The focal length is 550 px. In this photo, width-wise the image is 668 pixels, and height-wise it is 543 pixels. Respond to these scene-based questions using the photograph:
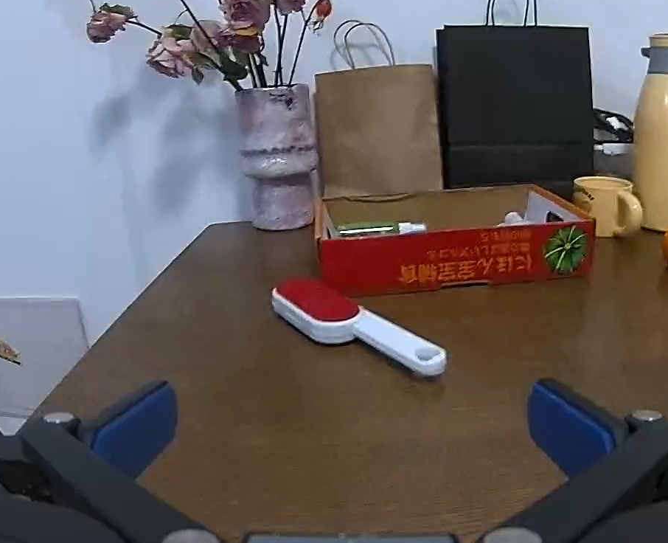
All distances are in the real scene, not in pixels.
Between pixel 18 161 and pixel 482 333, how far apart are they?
40.29 inches

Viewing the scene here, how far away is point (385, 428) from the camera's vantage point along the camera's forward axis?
0.382 metres

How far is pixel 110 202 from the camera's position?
3.446 ft

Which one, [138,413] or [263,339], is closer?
[138,413]

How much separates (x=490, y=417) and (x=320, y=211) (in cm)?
41.0

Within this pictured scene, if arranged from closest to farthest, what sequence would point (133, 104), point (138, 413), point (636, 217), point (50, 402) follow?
point (138, 413) → point (50, 402) → point (636, 217) → point (133, 104)

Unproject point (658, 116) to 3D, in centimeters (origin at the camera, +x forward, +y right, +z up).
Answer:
(71.1, 49.4, 23.2)

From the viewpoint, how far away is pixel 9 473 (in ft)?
0.268

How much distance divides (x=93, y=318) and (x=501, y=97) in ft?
3.103

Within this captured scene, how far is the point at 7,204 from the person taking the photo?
3.507 ft

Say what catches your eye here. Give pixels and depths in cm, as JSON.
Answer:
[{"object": "red box", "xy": [457, 254], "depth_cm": 60.0}]

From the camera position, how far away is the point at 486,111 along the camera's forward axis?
83.8cm

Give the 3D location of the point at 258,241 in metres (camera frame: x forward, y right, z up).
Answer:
(0.867, -0.120, 0.047)

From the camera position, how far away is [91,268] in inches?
43.39

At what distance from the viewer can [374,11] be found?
89.8cm

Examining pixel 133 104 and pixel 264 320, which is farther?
pixel 133 104

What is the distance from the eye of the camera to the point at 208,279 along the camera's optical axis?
2.349 feet

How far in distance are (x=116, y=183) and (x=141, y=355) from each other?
0.632 m
